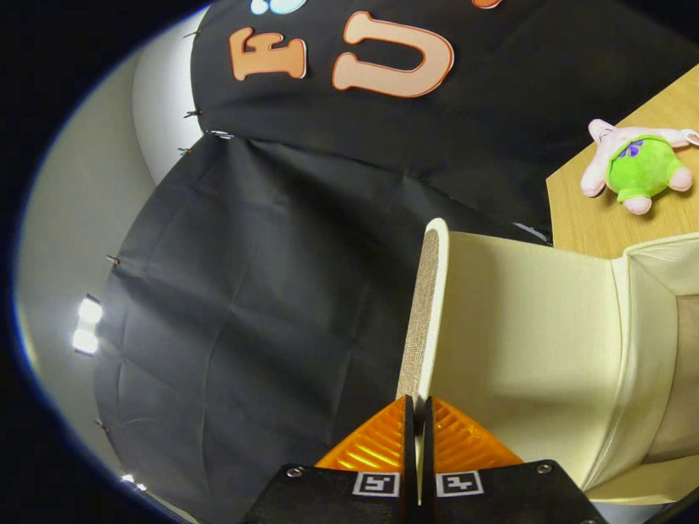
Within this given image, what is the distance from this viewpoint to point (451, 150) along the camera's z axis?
694mm

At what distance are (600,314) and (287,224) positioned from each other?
73.2cm

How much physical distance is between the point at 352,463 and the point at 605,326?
21.7 centimetres

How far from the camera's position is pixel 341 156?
86.1cm

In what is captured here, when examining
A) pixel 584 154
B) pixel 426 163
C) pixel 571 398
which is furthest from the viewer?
pixel 426 163

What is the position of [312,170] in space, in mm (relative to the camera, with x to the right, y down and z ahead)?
(-130, -334, 843)

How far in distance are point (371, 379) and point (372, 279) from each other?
0.288 m

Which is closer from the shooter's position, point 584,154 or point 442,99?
point 584,154

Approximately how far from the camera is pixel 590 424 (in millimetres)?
114

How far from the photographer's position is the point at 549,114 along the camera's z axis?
44.1 centimetres

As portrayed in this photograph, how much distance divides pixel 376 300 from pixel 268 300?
0.274m

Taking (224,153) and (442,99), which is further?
(224,153)

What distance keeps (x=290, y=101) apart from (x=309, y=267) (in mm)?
592

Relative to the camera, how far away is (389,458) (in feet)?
0.250

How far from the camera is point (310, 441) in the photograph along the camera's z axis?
1.699 ft

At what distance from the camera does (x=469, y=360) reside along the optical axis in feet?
0.497

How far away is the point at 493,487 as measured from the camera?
0.044 meters

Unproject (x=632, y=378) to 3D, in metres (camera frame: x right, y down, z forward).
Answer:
(0.221, 0.107, 0.113)

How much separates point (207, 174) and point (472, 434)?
102.1cm

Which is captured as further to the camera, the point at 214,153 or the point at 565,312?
the point at 214,153

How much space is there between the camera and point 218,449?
492mm

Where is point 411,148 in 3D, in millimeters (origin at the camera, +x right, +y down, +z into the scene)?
(162, -390, 743)

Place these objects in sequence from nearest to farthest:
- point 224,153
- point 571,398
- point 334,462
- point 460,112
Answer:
point 334,462 → point 571,398 → point 460,112 → point 224,153
